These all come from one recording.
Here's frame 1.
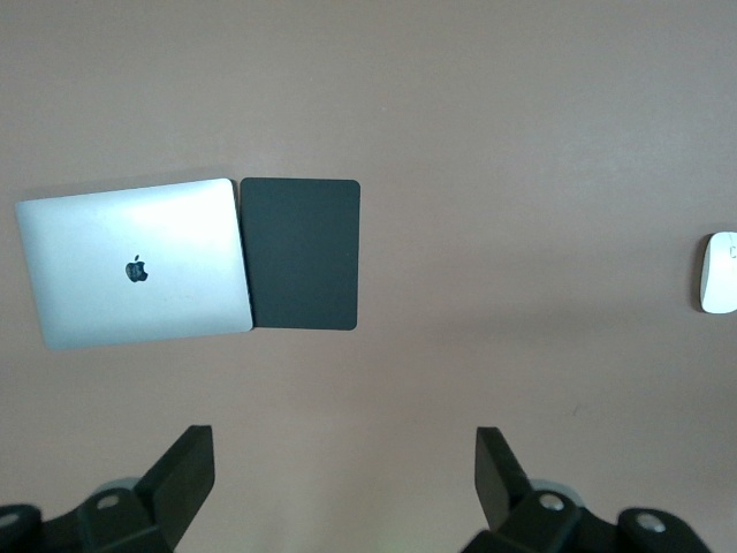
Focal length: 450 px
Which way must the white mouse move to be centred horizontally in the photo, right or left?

left

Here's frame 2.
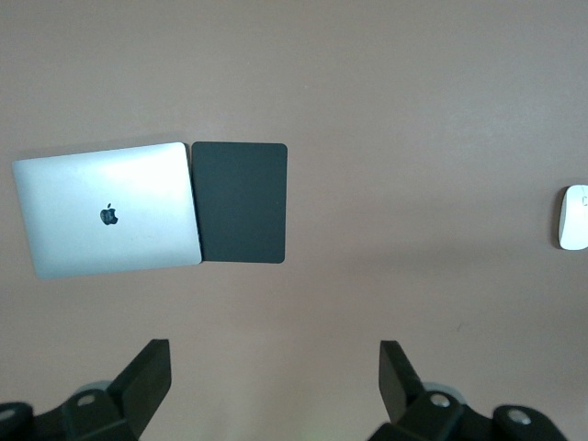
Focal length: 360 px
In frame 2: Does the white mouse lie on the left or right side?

right

